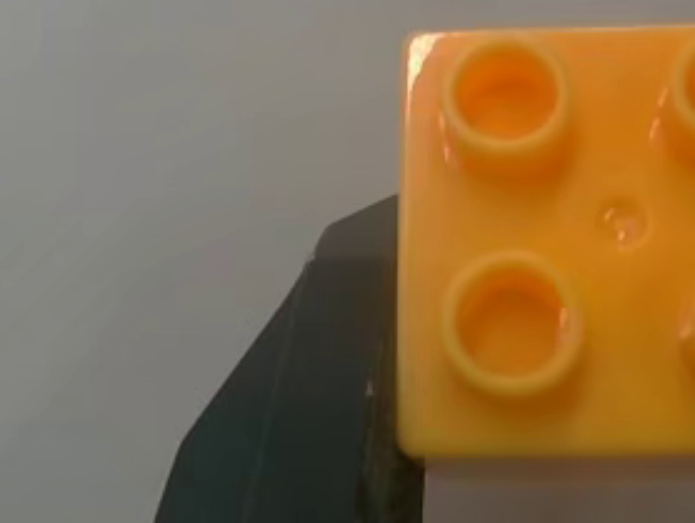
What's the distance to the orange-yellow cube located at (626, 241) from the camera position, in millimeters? It's roughly 71 mm from the lens.
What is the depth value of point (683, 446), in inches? That's 2.6 in.
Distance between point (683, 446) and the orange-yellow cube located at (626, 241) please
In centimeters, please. 1.5 cm
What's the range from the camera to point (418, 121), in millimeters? Looks like 78 mm.
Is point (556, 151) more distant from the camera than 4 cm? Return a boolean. true
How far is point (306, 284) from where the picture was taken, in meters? About 0.081 m.
